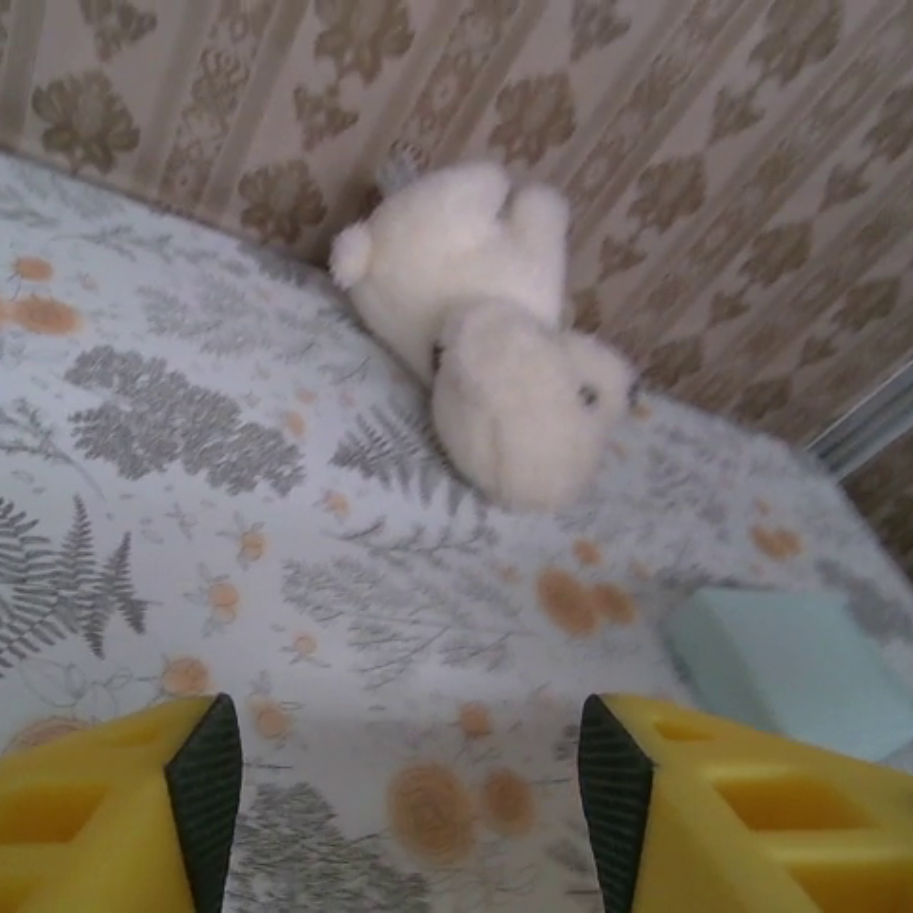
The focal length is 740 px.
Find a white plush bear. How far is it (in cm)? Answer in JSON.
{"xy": [455, 236], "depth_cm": 46.4}
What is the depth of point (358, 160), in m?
0.543
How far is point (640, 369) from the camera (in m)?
0.747
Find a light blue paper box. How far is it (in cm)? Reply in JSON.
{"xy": [780, 664], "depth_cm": 43.5}
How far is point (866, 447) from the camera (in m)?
0.844
